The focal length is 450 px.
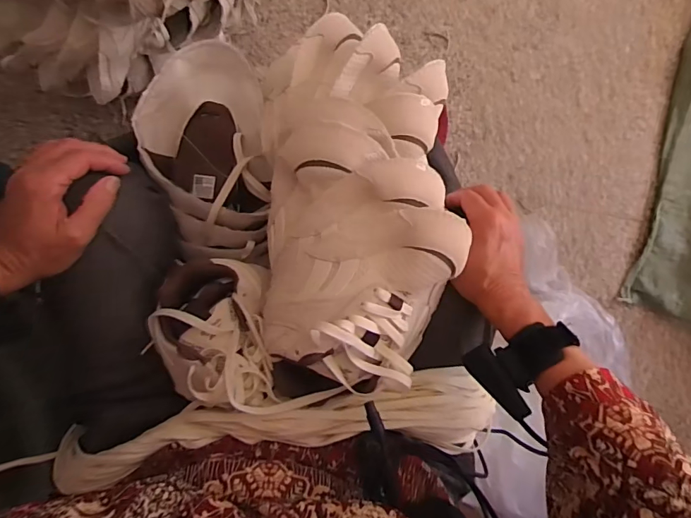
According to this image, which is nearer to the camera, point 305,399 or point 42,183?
point 42,183

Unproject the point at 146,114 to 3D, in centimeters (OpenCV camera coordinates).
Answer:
(-21.7, -15.7, 48.3)

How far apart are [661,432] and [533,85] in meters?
0.742

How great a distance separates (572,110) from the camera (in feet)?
2.932

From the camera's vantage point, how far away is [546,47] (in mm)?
879

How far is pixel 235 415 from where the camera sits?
0.413 meters

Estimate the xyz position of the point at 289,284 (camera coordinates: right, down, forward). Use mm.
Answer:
(-50, 22, 393)

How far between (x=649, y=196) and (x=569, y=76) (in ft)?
0.965

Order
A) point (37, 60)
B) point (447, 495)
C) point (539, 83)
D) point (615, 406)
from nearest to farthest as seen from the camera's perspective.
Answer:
point (615, 406)
point (447, 495)
point (37, 60)
point (539, 83)

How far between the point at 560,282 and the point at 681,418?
1.403ft

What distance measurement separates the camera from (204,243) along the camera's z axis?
492 mm

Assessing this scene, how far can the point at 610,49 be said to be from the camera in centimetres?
88.7

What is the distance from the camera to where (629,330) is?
0.952 meters

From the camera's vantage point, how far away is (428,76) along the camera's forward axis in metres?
0.403

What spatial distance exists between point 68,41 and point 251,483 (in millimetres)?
578

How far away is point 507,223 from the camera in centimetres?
42.1

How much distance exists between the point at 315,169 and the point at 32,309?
30.9 centimetres

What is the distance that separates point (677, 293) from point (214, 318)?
945mm

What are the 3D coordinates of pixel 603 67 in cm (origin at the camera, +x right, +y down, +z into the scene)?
(50.7, -37.7, 89.0)

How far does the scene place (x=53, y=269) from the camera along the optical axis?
366 millimetres

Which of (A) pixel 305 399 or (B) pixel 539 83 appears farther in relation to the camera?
(B) pixel 539 83

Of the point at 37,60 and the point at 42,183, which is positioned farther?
the point at 37,60

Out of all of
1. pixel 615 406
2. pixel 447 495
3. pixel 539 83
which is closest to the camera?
pixel 615 406
